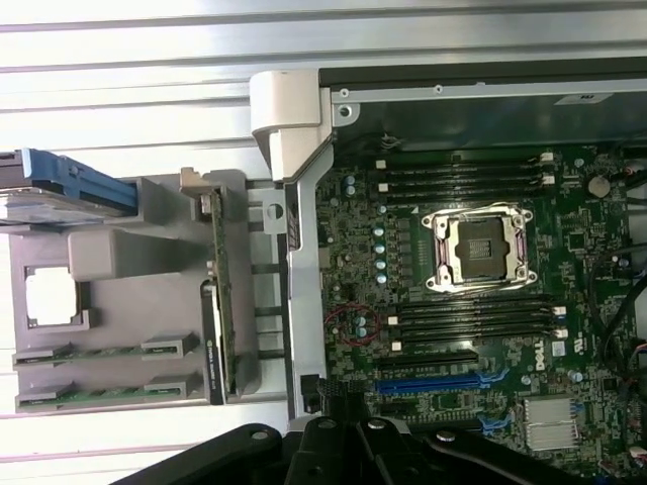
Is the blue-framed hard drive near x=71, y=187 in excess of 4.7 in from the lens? Yes
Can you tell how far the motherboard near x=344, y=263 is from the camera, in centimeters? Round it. 35 cm or so.
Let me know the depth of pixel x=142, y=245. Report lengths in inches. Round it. Roughly 11 in from the viewpoint.
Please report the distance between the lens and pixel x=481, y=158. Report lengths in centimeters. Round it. 36 cm.
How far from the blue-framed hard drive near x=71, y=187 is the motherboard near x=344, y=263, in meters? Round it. Approximately 0.21 m.
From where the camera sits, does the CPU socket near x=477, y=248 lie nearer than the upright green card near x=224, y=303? No
